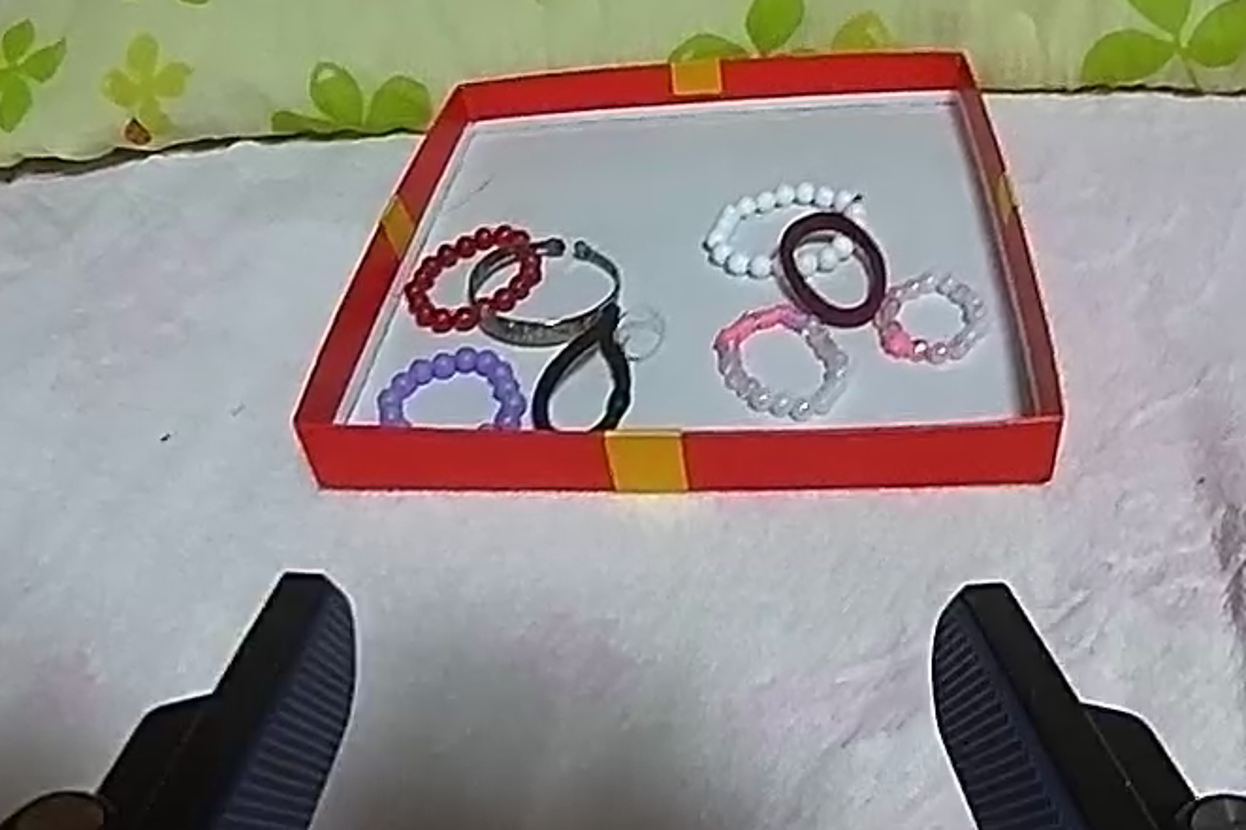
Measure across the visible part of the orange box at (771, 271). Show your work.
Real size: about 28.2 cm
Opposite edges: (350, 280), (1033, 266)
Size in pixels = sqrt((1033 - 350)^2 + (280 - 266)^2) = 683 px
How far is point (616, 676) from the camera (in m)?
0.333
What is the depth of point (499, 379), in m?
0.437
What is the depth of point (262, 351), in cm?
48.8
